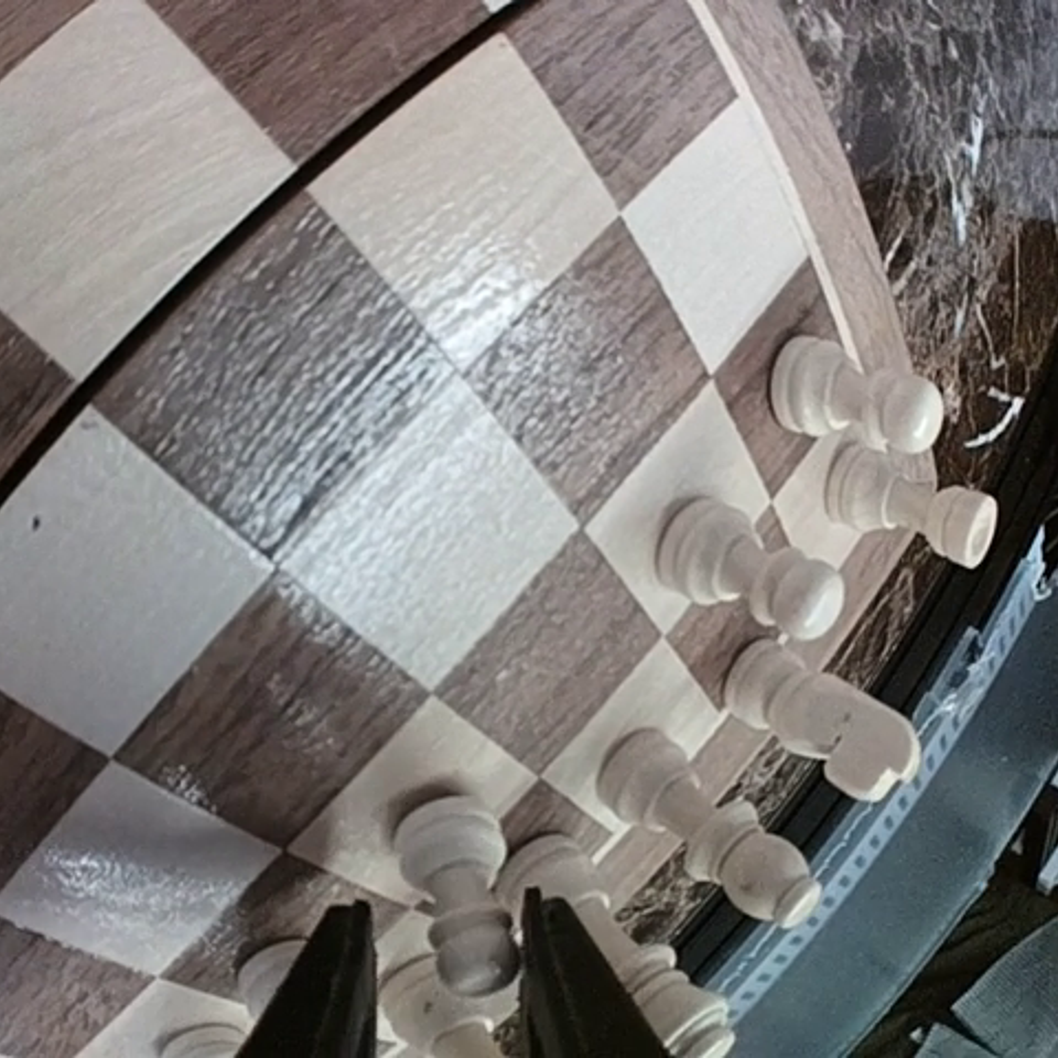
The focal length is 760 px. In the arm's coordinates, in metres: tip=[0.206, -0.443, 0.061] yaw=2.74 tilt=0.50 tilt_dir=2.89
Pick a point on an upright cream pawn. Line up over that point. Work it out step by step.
Upright cream pawn: at (461, 847)
Spot straight below the gripper: (448, 933)
Gap right in the picture ≈ 0.007 m
Gap up in the picture ≈ 0.007 m
Picture right, in the arm's axes = (cos(yaw), sin(yaw)) = (cos(2.74), sin(2.74)) = (-0.920, 0.391)
Picture up, in the arm's axes = (-sin(yaw), cos(yaw)) = (-0.391, -0.920)
Move = gap right × picture right + gap up × picture up = 0.007 × (-0.920, 0.391) + 0.007 × (-0.391, -0.920) = (-0.009, -0.004) m
New position = tip + move = (0.206, -0.443) + (-0.009, -0.004) = (0.197, -0.447) m
Length of the move = √((-0.009)² + (-0.004)²) = 0.010 m
Lined up already (within 0.02 m)? 0.010 < 0.02, so yes
